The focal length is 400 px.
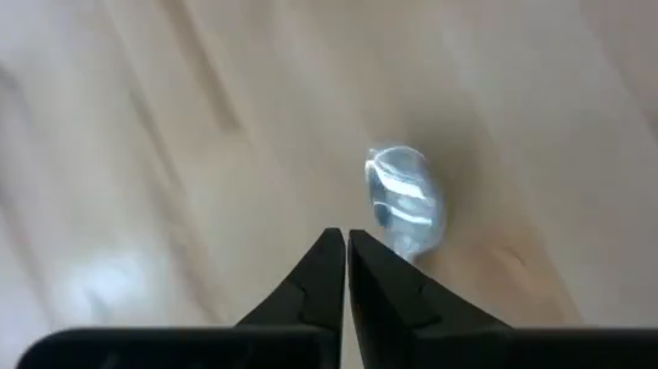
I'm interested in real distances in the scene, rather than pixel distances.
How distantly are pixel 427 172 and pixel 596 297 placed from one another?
69 millimetres

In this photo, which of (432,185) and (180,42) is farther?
(180,42)

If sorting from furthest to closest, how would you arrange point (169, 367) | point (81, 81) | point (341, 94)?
point (81, 81)
point (341, 94)
point (169, 367)

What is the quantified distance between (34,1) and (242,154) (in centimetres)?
15.3

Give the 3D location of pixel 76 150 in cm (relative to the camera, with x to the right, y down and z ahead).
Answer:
(-13.6, -1.8, 20.5)

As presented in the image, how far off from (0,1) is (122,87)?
0.104 m

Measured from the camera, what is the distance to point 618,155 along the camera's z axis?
5.15 inches

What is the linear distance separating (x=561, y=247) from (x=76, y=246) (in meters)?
0.232

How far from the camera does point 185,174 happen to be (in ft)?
0.606

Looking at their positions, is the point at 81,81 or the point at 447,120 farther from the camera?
the point at 81,81

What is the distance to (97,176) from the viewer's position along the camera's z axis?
20.2 cm

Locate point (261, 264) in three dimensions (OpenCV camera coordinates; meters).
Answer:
(-0.031, 0.036, 0.176)

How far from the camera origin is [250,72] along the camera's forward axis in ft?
0.553

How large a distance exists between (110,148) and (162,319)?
9.2 cm

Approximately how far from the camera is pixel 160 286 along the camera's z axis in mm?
196

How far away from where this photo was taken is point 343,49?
15.5 centimetres

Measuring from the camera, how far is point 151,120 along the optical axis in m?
0.188

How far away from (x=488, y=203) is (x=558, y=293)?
0.038 metres

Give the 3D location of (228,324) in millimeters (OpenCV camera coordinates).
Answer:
(-48, 66, 186)

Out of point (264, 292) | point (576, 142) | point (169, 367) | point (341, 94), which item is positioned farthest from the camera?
point (264, 292)

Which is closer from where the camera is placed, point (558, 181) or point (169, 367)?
point (169, 367)

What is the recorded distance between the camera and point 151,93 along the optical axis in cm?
18.6

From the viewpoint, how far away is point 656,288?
0.132m
